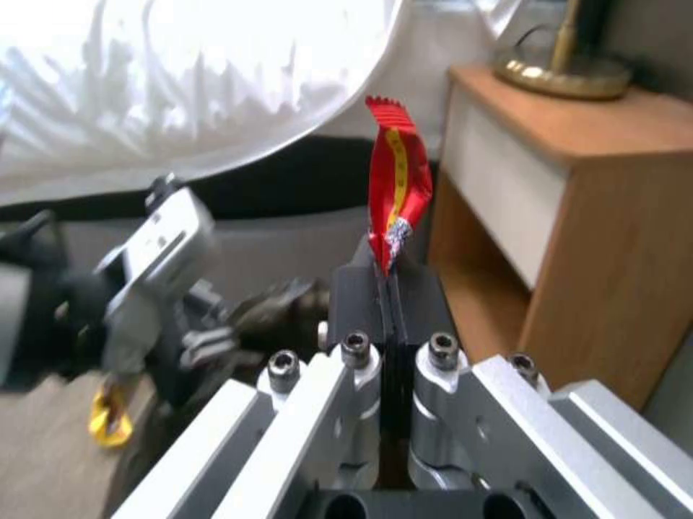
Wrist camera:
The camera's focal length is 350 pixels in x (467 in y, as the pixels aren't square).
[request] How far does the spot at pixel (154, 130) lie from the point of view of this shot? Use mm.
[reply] The spot at pixel (154, 130) sits about 711 mm away.
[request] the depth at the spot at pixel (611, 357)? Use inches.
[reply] 22.9 in from the camera.
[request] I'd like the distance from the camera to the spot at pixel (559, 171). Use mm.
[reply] Approximately 448 mm.
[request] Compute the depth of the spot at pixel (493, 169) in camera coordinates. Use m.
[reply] The depth is 0.605 m.
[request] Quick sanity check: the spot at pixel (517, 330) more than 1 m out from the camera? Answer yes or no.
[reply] no
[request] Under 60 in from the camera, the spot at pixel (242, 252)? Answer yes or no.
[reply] yes
